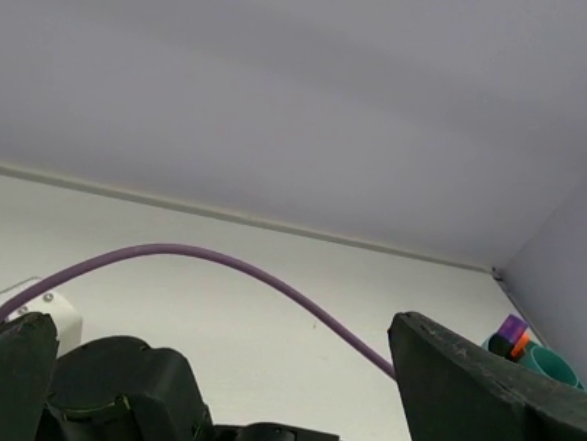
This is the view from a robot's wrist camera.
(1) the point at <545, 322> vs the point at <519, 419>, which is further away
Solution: the point at <545, 322>
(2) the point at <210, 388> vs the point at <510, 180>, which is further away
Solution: the point at <510, 180>
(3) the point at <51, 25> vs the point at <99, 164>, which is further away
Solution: the point at <99, 164>
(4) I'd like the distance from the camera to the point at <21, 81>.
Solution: ~66.5 centimetres
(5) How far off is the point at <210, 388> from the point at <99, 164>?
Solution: ~36.2 centimetres
